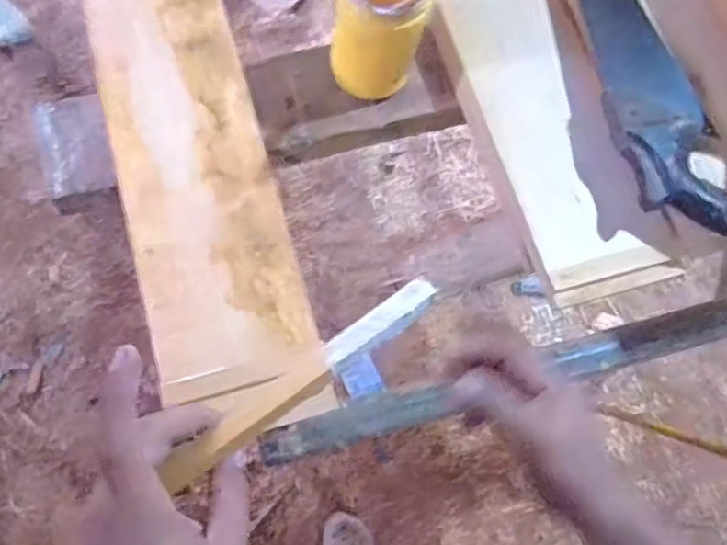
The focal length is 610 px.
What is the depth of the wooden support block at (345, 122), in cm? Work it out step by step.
Opposite edges: (257, 117), (447, 72)
True size ≈ 24.3 cm
Apparent size = √((447 − 257)² + (117 − 72)²) = 195 px
Depth = focal length × true size ÷ apparent size = 610 × 24.3 ÷ 195 = 76.0 cm
